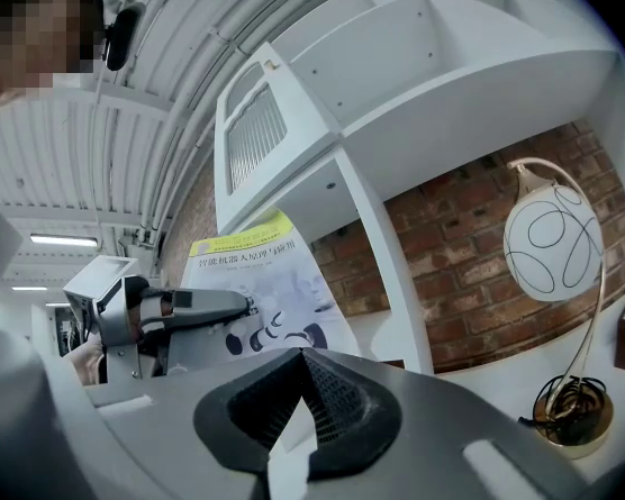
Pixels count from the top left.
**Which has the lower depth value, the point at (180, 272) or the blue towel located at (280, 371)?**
No blue towel in this image

**How far away does the book located at (262, 290) sit from the point where this was shot? Use centimeters. Just the number.**
19.6

